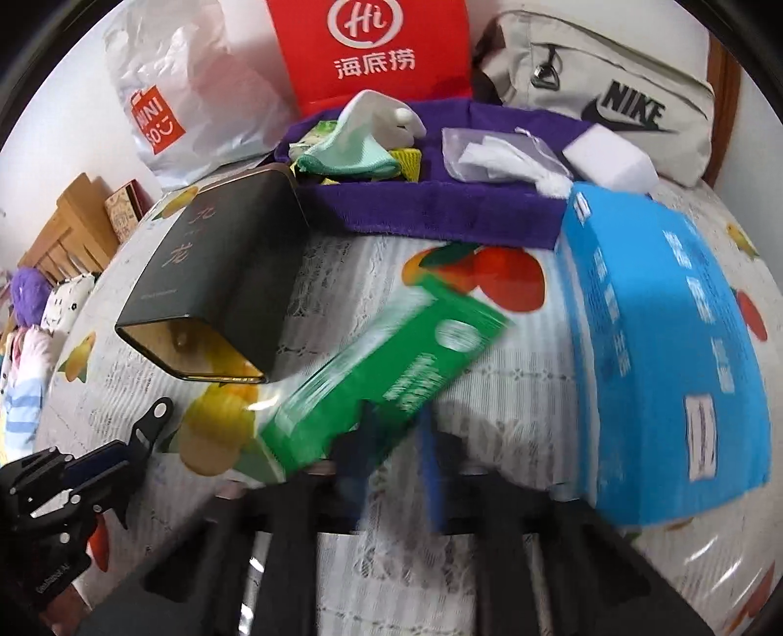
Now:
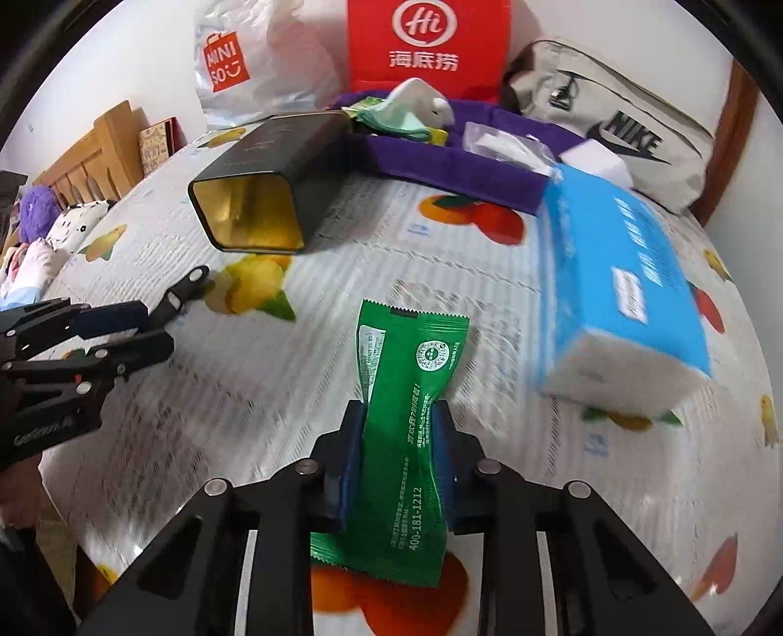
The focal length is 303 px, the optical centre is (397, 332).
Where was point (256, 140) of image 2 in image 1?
[175, 243]
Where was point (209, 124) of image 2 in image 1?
[162, 186]
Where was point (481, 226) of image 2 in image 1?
[486, 290]
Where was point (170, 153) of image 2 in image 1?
[138, 218]
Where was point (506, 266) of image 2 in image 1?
[527, 350]
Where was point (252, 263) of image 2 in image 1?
[217, 397]
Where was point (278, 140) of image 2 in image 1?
[196, 241]
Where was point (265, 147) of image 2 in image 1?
[181, 260]
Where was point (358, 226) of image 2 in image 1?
[329, 324]
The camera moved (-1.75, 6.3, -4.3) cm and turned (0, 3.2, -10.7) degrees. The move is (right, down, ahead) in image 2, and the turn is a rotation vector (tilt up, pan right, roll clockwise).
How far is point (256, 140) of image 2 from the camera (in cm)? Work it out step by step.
Same point in image 1: (175, 243)
Lens distortion: too large to triangulate
Estimated depth ≈ 16.2 cm
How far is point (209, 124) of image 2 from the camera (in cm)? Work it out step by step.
Same point in image 1: (162, 186)
Lens distortion: too large to triangulate
Estimated depth ≈ 36.4 cm
